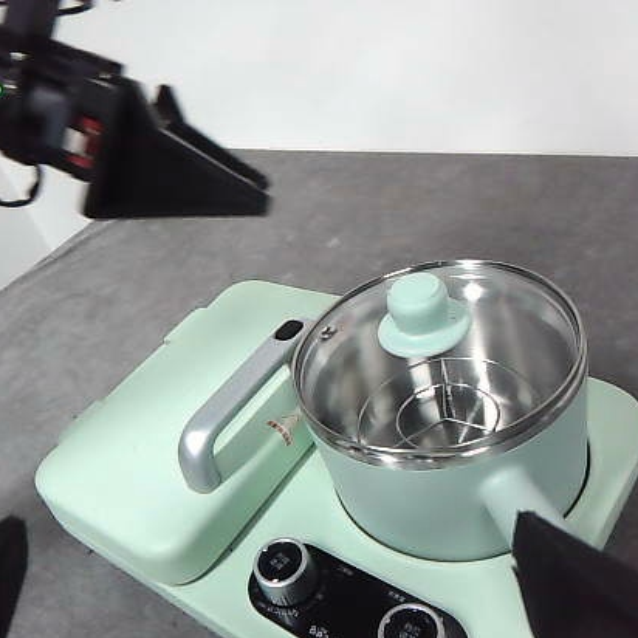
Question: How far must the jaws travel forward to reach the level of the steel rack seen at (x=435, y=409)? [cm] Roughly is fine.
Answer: 27 centimeters.

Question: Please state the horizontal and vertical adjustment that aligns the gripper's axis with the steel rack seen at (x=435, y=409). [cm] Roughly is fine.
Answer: 10 centimeters to the right and 10 centimeters down.

